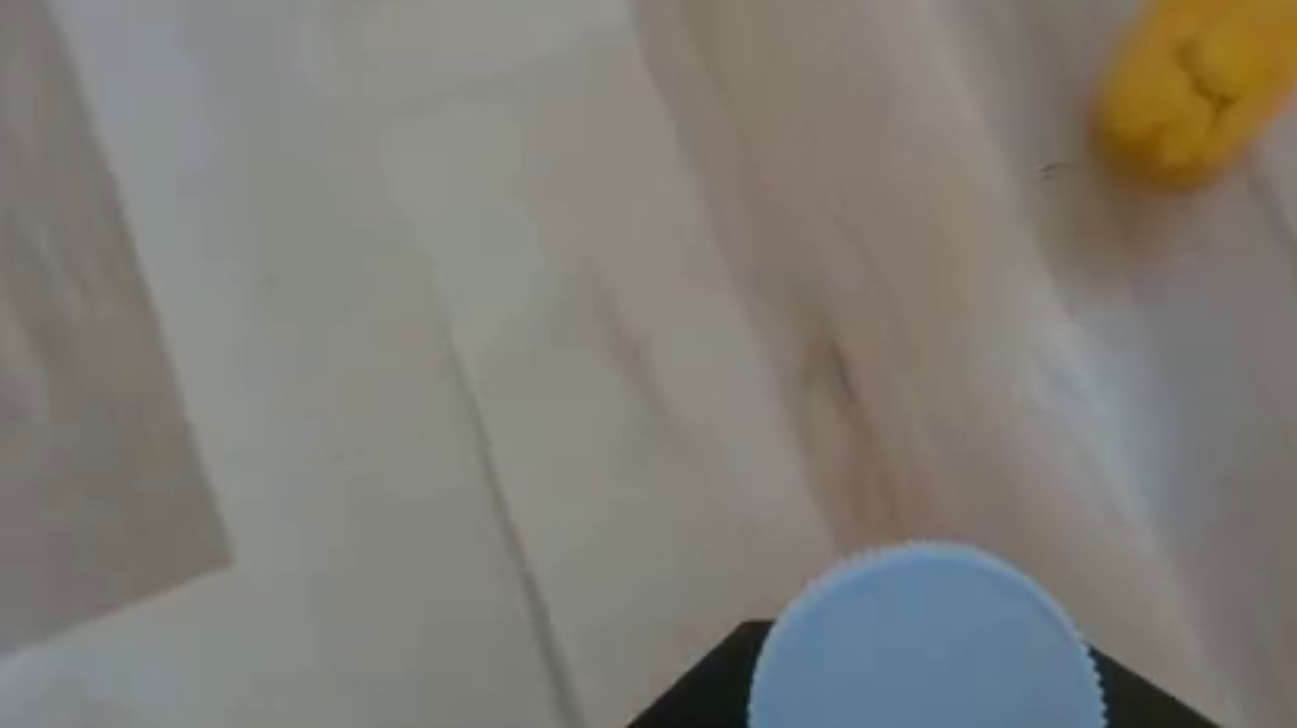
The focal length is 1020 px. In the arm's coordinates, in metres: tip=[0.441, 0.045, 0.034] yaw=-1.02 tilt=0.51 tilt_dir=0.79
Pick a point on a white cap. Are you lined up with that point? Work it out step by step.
White cap: at (923, 701)
Spot straight below the gripper: (885, 661)
Gap right in the image ≈ 0.004 m
Gap up in the image ≈ -0.001 m
Image right, in the arm's axes = (cos(yaw), sin(yaw)) = (cos(-1.02), sin(-1.02)) = (0.523, -0.852)
Image up, in the arm's axes = (-sin(yaw), cos(yaw)) = (0.852, 0.523)
Move = gap right × image right + gap up × image up = 0.004 × (0.523, -0.852) + (-0.001) × (0.852, 0.523) = (0.001, -0.004) m
New position = tip + move = (0.441, 0.045) + (0.001, -0.004) = (0.442, 0.041) m
Distance to move = √(0.001² + (-0.004)²) = 0.004 m
Lined up (within 0.02 m)? 0.004 < 0.02, so yes
